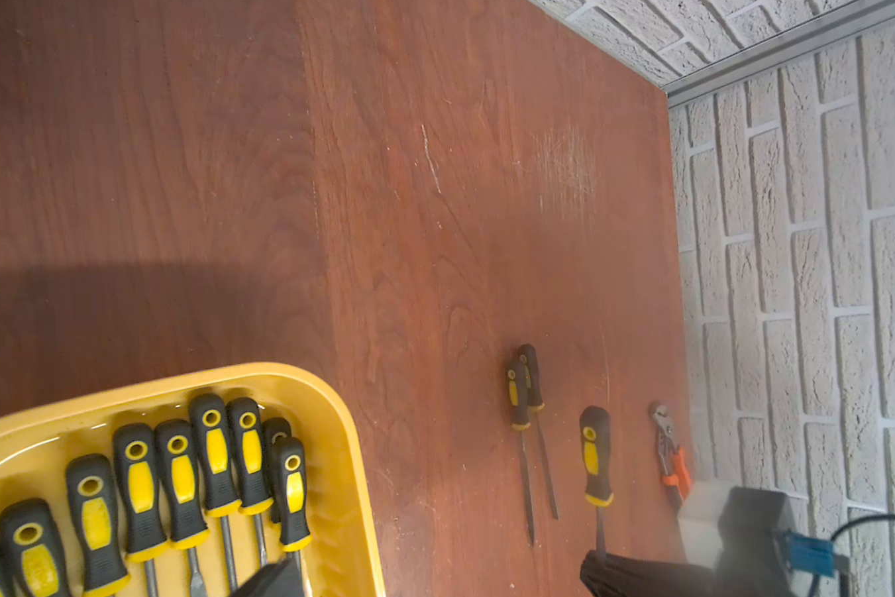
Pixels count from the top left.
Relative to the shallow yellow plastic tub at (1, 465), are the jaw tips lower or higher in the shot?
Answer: lower
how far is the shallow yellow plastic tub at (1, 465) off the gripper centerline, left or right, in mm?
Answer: left 221 millimeters
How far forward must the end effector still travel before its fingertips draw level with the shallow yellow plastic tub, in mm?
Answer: about 82 millimeters
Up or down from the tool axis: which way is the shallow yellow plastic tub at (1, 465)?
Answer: down
